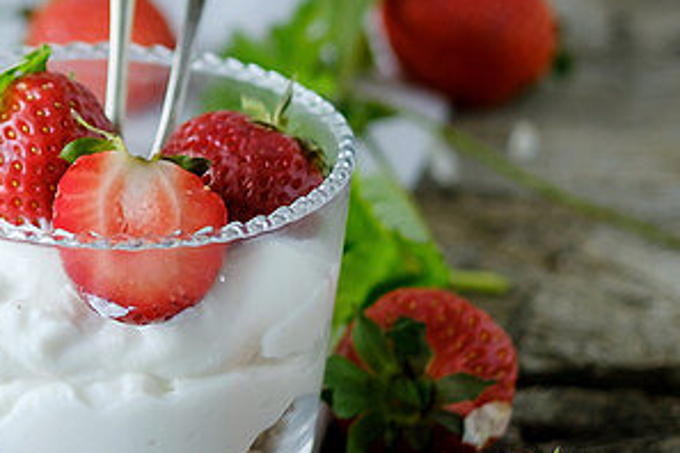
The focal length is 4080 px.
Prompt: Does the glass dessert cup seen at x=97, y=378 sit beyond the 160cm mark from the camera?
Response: no

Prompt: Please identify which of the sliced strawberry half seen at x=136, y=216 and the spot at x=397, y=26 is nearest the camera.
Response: the sliced strawberry half seen at x=136, y=216

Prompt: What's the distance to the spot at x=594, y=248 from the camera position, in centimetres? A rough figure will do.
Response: 86cm

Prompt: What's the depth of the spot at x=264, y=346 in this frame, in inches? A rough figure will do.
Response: 28in

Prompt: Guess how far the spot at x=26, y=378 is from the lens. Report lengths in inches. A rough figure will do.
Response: 28in

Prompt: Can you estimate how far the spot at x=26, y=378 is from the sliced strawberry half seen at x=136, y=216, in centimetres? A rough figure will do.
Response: 3cm

